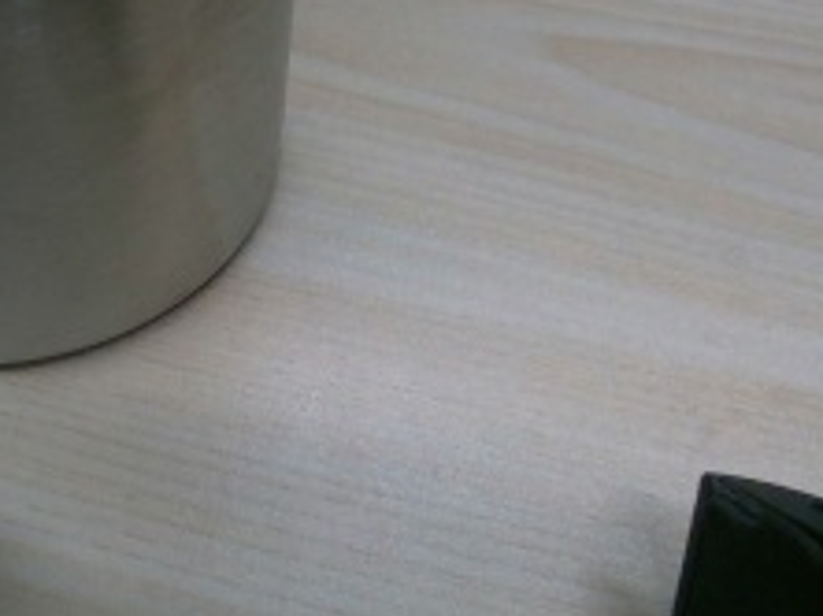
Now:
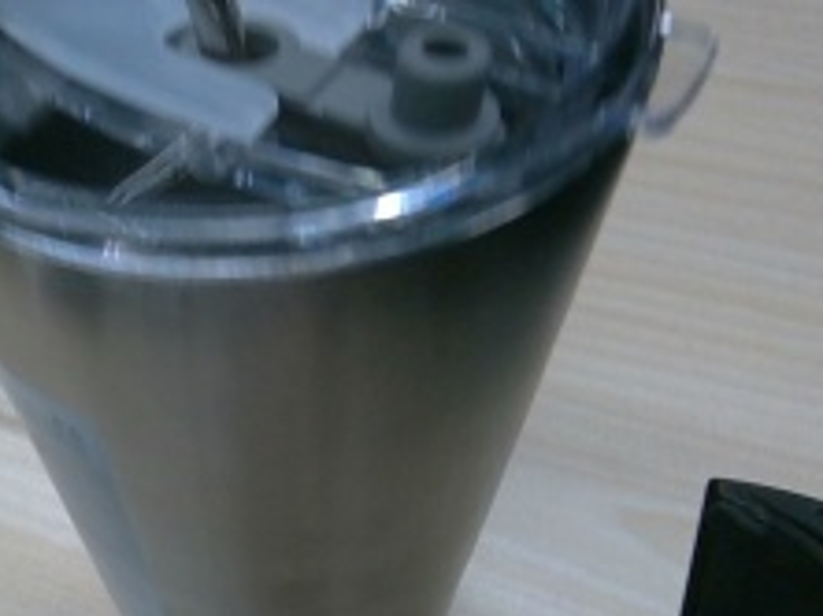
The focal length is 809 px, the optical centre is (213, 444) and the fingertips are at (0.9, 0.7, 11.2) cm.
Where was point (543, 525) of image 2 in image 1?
[428, 60]
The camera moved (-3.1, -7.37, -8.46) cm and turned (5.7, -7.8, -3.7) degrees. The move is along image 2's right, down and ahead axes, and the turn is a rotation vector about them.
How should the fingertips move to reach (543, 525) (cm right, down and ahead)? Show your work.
In image 1: (428, 60)
Lens distortion: small
With the camera's turn undone = (428, 60) rotated by (-5.7, 7.8, 3.7) degrees = (562, 157)
Shift in y = 157 - 525 = -368 px
Pixels from centre = 157 - 444 = -287 px
Depth = (focal length · move down - pixels from centre · move ahead) / shift = (809 · (-7.37) - (-287) · (-8.46)) / (-368) = (-5962.33 - 2428.02) / (-368) = -8390.35 / (-368) = 22.8 cm
Right of the camera = (x - centre x) · depth / focal length = (543 - 213) · 22.8 / 809 = 9.3 cm
Down from the camera = (y - centre y) · depth / focal length = (525 - 444) · 22.8 / 809 = 2.3 cm
From the fingertips = (right, down, depth) - fingertips = (9.3, 2.3, 22.8) - (0.9, 0.7, 11.2) = (8.4, 1.6, 11.6) cm
Would closing now pinch that exact spot? no
